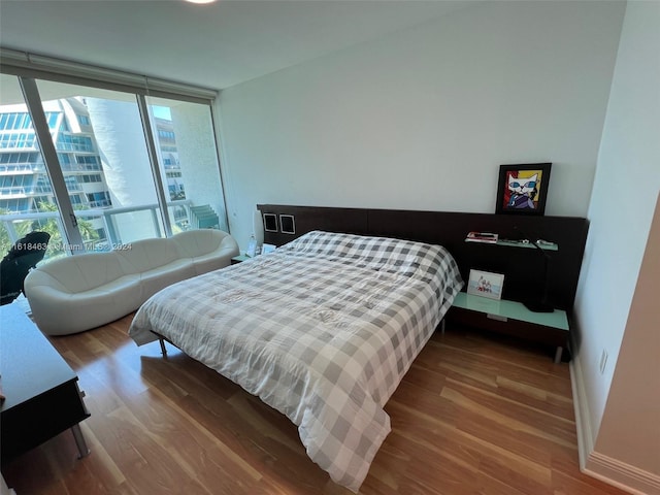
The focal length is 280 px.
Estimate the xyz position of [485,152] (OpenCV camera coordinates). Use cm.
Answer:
(127, -78, 229)

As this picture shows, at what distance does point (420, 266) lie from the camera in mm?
2230

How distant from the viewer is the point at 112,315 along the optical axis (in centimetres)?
285

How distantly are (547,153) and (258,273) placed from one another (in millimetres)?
2455

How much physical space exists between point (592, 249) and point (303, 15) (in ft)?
8.73

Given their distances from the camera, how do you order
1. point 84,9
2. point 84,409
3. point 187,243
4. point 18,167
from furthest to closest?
point 187,243 > point 18,167 > point 84,9 > point 84,409

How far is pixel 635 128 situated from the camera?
1.34 meters

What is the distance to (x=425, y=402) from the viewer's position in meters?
1.71

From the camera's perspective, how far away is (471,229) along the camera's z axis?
2381 mm

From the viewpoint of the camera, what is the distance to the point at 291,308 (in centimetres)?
175

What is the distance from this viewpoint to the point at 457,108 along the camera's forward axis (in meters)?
2.33

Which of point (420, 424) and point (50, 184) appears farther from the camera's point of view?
point (50, 184)

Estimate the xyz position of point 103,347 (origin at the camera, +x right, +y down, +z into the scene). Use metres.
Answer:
(-2.00, 0.88, 2.46)

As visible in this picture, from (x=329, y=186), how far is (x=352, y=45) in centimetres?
137

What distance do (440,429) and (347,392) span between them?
72 cm

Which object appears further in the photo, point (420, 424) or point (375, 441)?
point (420, 424)

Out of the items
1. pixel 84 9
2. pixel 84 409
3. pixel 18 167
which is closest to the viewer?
pixel 84 409

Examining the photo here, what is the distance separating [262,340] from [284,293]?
1.80 ft

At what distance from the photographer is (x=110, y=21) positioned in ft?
6.85

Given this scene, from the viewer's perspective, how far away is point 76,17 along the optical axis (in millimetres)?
2014

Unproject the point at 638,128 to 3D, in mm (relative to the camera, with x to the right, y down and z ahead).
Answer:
(1444, -557, 1301)

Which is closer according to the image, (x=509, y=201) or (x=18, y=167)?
(x=509, y=201)

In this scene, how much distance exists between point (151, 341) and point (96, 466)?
1.00 metres
